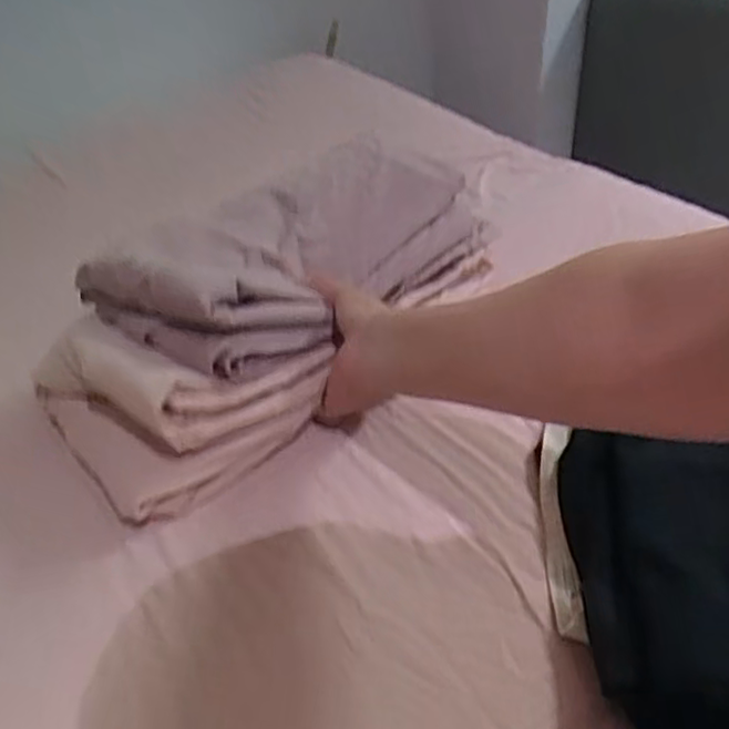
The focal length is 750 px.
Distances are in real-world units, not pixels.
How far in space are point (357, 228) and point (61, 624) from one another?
359mm

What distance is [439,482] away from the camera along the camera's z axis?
1.797 ft

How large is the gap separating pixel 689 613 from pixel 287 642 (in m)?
0.235

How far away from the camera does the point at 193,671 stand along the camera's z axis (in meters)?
0.457

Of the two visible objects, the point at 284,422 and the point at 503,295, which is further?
the point at 284,422

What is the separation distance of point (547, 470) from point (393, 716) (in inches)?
7.96

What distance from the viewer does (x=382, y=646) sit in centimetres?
45.8

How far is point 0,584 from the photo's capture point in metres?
0.517

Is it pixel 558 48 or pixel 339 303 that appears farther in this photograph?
pixel 558 48

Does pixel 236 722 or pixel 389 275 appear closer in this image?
pixel 236 722

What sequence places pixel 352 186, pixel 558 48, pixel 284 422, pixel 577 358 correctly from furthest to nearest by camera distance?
pixel 558 48
pixel 352 186
pixel 284 422
pixel 577 358

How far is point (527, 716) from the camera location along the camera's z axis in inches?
16.72

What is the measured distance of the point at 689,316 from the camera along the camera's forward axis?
0.280 m

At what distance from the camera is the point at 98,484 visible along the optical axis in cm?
55.4

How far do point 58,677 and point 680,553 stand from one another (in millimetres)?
386

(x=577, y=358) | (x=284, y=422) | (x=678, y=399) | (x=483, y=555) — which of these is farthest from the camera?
(x=284, y=422)

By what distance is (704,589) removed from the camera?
416mm

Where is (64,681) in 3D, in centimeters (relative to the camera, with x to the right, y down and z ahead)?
(-18.6, 19.7, 46.3)

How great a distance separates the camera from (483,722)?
0.423 m

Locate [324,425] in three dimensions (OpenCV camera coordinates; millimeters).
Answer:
(-33, 50, 602)

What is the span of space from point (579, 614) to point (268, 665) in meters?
0.192

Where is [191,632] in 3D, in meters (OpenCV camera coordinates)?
(-0.110, 0.170, 0.475)
